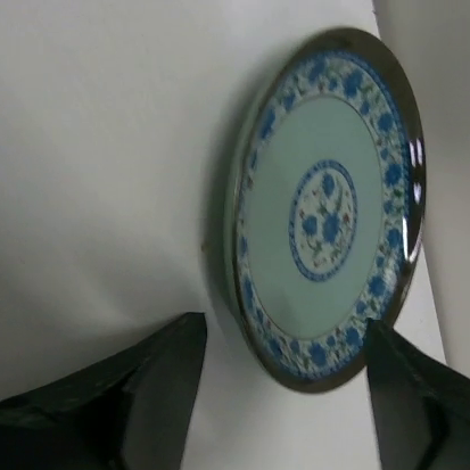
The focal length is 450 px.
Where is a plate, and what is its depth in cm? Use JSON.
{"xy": [324, 211], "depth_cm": 19.8}
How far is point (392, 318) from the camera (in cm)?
24.0
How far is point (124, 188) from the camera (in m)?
0.121
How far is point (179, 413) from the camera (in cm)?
12.4
